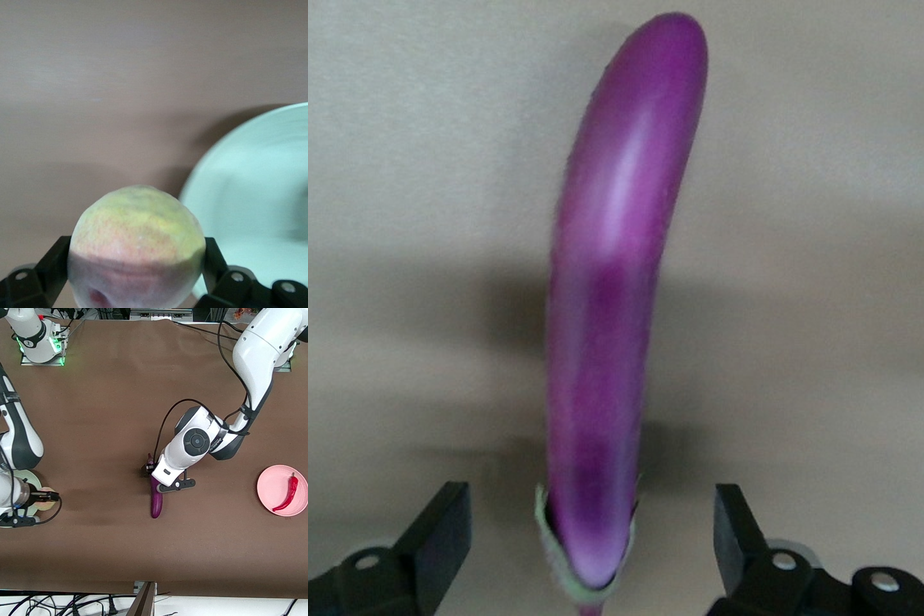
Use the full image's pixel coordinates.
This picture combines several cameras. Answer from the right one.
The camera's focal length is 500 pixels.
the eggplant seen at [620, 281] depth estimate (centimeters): 15.4
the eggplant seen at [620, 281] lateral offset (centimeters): 0.9 right
